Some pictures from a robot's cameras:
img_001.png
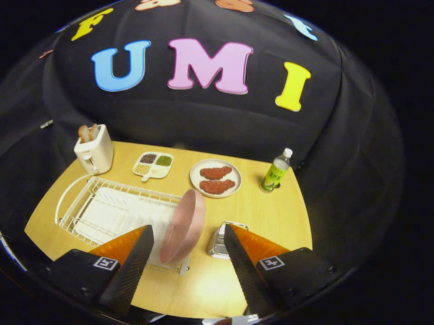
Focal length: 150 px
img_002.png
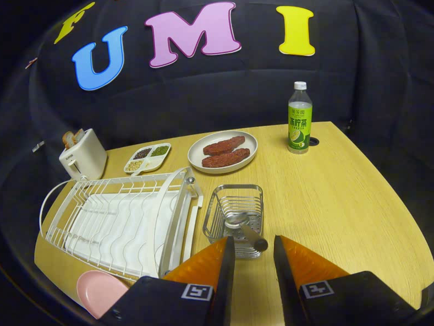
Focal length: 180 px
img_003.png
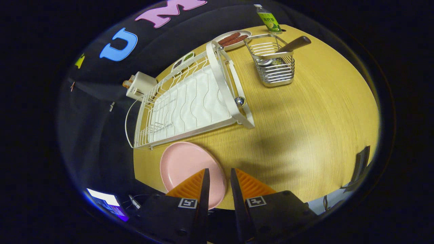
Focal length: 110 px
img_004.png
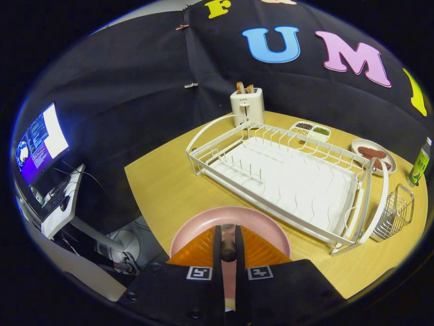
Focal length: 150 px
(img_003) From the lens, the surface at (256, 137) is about 18.9cm away.
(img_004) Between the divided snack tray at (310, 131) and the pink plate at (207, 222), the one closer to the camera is the pink plate.
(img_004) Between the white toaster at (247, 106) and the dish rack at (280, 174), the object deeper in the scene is the white toaster.
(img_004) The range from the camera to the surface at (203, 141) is 55.6cm.
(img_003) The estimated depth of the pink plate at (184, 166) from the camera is 24.5cm.
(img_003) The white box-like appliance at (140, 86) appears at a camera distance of 41.5cm.
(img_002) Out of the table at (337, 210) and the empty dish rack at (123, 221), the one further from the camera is the empty dish rack.
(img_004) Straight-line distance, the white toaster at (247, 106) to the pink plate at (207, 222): 46.5cm.
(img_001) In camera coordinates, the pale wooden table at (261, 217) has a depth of 45.7cm.
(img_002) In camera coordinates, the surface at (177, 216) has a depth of 26.3cm.
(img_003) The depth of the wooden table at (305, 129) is 14.5cm.
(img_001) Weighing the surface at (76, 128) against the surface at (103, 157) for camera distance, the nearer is the surface at (103, 157).
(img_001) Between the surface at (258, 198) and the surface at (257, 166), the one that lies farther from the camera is the surface at (257, 166).
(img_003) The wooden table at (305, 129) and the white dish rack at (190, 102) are 30.1cm apart.
